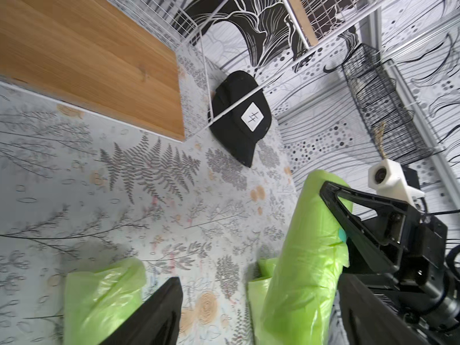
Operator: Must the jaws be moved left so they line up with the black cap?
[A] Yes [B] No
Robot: A
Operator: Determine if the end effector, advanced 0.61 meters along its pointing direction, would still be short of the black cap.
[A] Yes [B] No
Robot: B
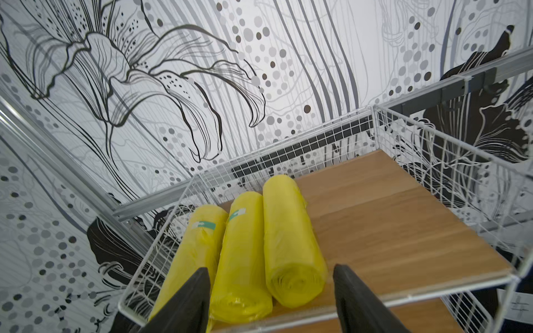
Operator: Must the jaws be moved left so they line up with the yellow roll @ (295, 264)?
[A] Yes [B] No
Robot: B
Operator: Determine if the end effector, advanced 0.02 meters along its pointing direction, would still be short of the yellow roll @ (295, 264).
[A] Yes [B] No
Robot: A
